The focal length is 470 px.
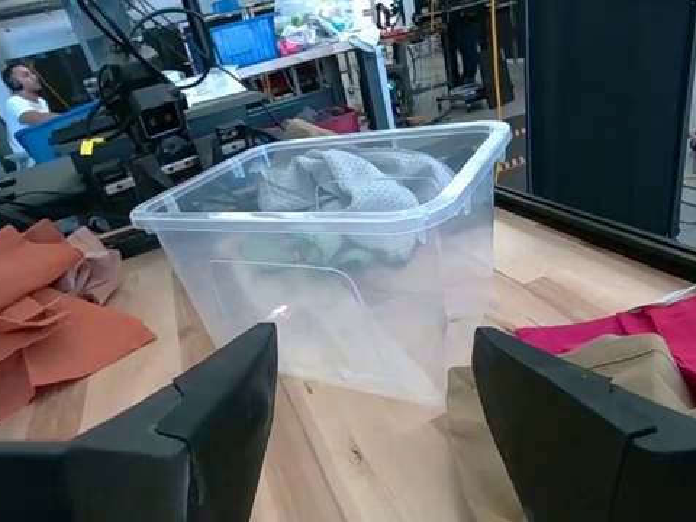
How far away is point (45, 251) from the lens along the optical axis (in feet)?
1.639

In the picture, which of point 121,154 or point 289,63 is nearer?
point 121,154

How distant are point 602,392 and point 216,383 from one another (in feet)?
0.196

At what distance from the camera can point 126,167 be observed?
0.525m

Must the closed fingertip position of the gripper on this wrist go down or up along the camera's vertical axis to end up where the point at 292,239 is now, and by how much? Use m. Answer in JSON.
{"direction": "up", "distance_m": 0.033}

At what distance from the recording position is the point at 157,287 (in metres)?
0.596

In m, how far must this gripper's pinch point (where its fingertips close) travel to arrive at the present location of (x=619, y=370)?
0.188

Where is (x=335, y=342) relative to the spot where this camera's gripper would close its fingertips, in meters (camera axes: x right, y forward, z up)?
(-0.016, 0.228, -0.039)

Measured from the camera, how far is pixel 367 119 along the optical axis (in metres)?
3.220

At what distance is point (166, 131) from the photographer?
54.9cm

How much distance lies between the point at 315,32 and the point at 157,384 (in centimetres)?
274.2

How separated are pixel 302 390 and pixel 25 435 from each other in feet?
0.780

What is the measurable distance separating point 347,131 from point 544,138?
4.479ft

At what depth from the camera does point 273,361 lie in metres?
0.097

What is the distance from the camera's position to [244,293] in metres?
0.348

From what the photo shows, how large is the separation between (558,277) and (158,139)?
0.457 m

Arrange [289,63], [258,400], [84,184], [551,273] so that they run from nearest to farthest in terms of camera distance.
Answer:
[258,400] < [551,273] < [84,184] < [289,63]

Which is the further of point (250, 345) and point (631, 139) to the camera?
point (631, 139)

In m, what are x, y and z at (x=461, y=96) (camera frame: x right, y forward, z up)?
(1.253, 5.251, 1.826)

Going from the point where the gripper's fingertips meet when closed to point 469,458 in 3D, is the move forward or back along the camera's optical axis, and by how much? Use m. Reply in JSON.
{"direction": "forward", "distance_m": 0.155}

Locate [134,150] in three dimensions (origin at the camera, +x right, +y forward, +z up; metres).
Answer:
(-0.253, 0.542, 0.131)

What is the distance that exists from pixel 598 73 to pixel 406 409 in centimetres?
187.6

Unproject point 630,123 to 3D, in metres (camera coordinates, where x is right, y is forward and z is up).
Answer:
(1.069, 1.810, 0.521)

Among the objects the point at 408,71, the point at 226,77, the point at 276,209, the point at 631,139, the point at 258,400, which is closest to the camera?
the point at 258,400

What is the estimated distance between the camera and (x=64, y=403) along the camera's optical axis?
404 mm

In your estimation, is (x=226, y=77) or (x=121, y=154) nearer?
(x=121, y=154)

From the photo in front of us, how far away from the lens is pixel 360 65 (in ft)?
9.666
